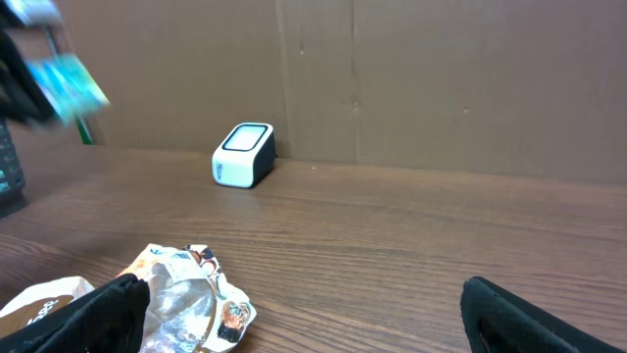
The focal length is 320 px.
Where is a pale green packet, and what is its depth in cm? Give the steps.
Pixel: (72, 92)
Edge pixels: (46, 96), (88, 71)
Size in pixels = sqrt((88 - 46)^2 + (96 - 71)^2) = 49 px
Actual size ≈ 5.5 cm
Distance from the camera = focal length * actual size / size in pixels = 320 * 5.5 / 49 = 35.9 cm
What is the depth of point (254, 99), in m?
0.69
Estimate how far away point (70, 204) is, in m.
0.58
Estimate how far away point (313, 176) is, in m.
0.61
